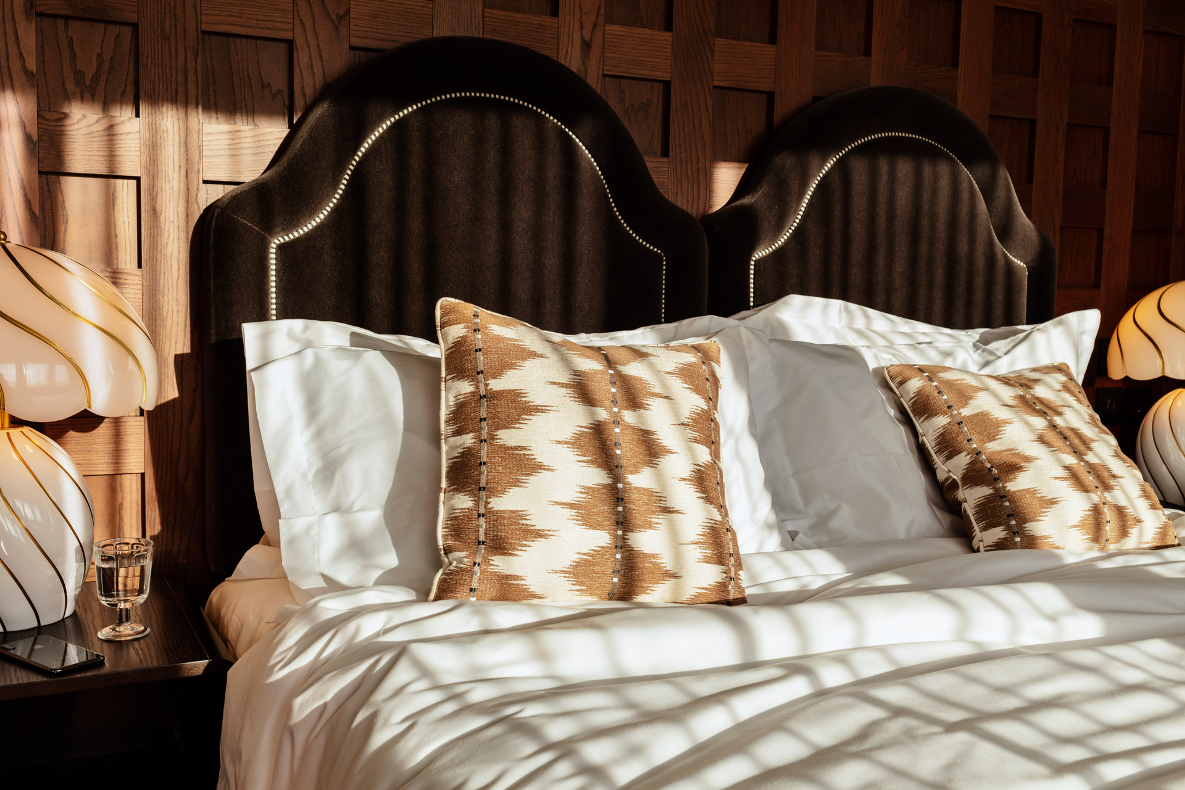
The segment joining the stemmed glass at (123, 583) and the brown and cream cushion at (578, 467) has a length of 0.66 m.
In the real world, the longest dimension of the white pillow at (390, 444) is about 0.75 m.
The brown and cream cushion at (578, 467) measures 0.53 m across.
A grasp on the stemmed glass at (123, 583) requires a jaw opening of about 0.07 m.
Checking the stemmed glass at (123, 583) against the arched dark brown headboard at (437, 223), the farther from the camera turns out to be the arched dark brown headboard.
